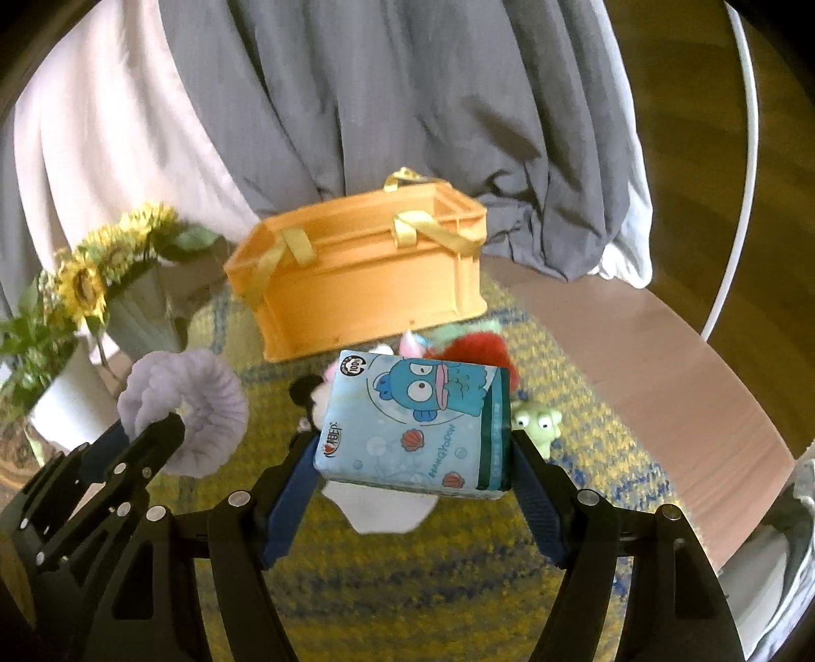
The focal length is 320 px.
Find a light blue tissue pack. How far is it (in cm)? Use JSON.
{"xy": [418, 423], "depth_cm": 10.5}
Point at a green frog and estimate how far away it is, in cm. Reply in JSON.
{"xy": [540, 423], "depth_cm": 21.9}
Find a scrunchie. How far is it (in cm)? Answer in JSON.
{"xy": [189, 403], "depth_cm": 13.2}
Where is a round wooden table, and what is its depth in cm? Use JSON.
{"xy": [662, 357], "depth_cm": 30.9}
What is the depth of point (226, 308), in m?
0.47
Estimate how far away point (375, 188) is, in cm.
45.6
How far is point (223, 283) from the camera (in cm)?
53.8
